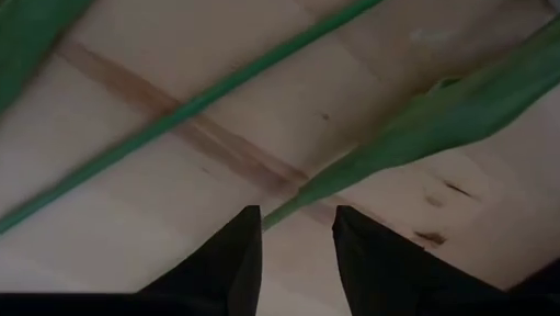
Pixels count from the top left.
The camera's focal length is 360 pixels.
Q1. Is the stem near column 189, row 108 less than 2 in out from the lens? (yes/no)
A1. No.

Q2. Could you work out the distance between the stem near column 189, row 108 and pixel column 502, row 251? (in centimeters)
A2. 13.4

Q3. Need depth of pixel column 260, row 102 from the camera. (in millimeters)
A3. 105

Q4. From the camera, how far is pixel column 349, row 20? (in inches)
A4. 3.7

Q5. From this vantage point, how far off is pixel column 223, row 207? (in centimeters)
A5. 12.5

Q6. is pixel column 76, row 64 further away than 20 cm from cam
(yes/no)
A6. No.

